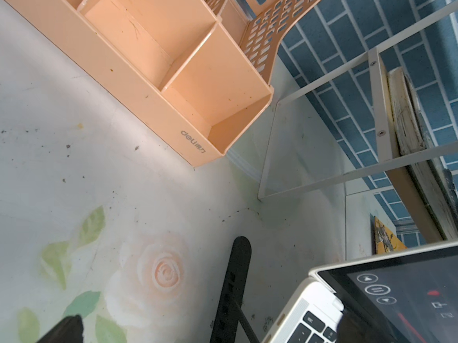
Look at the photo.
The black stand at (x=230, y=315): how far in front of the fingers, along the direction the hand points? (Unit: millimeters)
107 mm
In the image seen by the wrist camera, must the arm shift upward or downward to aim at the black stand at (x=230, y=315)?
down
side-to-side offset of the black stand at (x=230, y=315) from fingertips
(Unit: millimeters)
right: 20 mm
